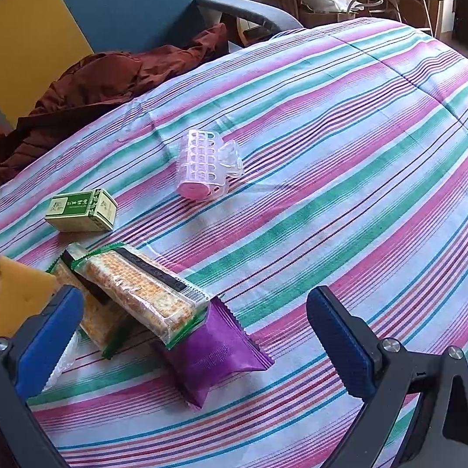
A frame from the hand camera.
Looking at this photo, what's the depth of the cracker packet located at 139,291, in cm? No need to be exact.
16 cm
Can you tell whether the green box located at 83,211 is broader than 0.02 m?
yes
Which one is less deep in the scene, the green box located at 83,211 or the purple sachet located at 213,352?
the purple sachet
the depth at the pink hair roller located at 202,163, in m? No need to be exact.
0.23 m
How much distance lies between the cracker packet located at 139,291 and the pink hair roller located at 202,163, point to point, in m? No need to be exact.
0.12 m
